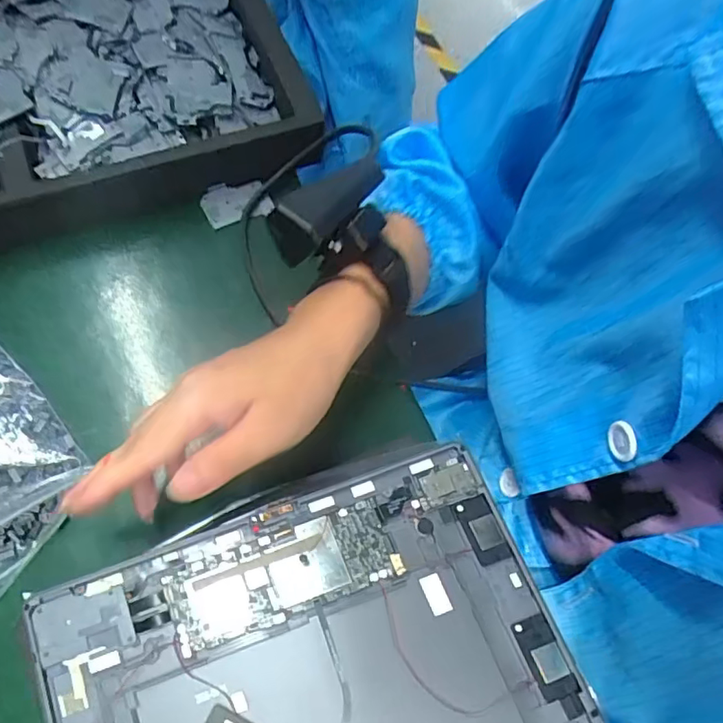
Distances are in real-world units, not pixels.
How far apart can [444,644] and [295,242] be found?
0.735 ft

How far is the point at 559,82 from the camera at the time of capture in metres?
0.302

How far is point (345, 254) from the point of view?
1.010ft

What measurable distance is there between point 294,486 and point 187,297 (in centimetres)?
16.3

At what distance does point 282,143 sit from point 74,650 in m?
0.360

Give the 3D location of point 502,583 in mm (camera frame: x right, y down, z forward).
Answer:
(76, 122, 289)

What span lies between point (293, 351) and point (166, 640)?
0.162m

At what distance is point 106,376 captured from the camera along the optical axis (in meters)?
0.348

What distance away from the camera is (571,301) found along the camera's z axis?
1.028 feet

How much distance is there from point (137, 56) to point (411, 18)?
489 mm

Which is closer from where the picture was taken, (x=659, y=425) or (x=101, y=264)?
(x=659, y=425)

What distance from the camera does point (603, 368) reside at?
292mm

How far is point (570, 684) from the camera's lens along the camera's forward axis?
0.866 ft

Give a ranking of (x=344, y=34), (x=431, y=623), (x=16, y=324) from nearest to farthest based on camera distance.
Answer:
(x=431, y=623) → (x=16, y=324) → (x=344, y=34)

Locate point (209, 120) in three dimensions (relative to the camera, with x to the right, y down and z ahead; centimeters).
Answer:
(-11.4, -17.0, 42.6)

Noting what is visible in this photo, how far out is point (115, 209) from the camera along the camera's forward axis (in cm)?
40.1

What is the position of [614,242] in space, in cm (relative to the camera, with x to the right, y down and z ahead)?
(11.4, -5.1, 27.9)

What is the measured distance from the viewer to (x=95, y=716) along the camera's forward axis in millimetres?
231

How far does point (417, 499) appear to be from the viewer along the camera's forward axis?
0.993 ft

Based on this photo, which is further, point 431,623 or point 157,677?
point 431,623

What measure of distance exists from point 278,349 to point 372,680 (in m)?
0.177

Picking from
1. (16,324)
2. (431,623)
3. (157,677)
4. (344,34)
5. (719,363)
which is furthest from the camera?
(344,34)

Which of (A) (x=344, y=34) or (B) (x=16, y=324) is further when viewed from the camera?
(A) (x=344, y=34)
